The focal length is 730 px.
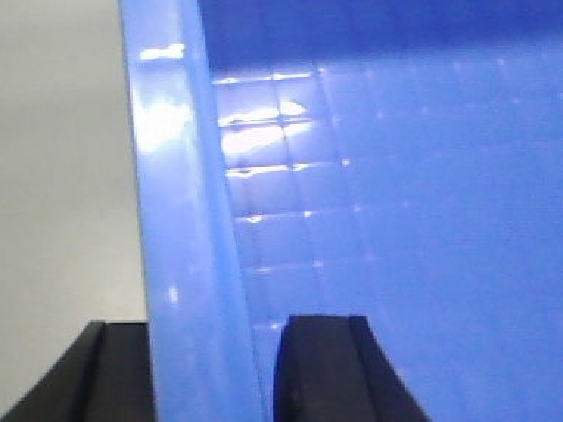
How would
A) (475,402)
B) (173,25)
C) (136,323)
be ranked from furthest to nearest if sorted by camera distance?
1. (475,402)
2. (173,25)
3. (136,323)

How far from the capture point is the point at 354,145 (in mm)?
292

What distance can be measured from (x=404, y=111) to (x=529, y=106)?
53mm

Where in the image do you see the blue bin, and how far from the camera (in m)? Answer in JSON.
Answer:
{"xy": [453, 245], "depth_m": 0.275}

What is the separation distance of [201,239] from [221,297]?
0.012 metres

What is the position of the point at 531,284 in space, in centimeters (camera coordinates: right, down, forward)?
(8.8, 2.5, 27.7)

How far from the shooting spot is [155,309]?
0.116 metres

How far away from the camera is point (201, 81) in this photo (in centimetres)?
14.6

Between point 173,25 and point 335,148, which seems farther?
point 335,148

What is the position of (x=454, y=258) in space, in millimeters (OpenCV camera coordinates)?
(62, 17, 275)

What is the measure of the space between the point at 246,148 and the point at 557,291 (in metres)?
0.127

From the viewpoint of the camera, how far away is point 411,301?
0.272 metres

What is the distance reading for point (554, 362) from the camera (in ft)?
0.880

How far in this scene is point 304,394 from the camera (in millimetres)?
93

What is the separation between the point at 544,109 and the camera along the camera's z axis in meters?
0.312

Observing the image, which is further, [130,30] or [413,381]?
[413,381]

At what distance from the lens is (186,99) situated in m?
0.141

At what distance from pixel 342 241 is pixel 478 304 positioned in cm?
5.1
